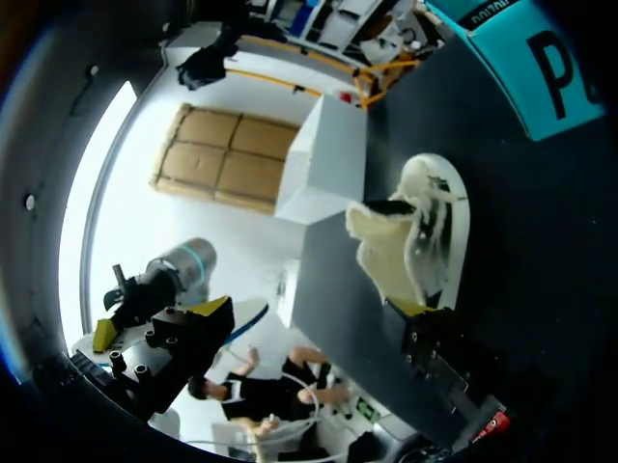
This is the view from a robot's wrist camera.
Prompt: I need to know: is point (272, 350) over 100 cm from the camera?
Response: yes

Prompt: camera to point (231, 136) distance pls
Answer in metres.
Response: about 1.458 m

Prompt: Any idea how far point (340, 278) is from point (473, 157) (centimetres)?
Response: about 38.9 cm

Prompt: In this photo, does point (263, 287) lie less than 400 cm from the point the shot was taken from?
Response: yes

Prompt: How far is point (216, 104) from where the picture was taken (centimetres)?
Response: about 157.3 cm

